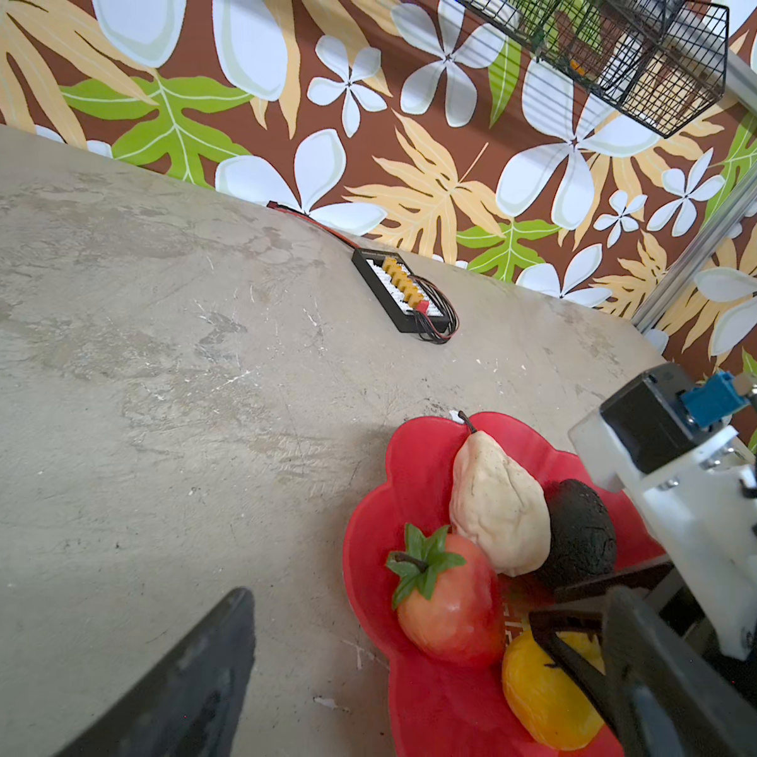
The real width of the tomato located at (451, 619) is roughly 0.058 metres.
The camera's distance to the dark bumpy plastic avocado comes out to 0.279 metres.
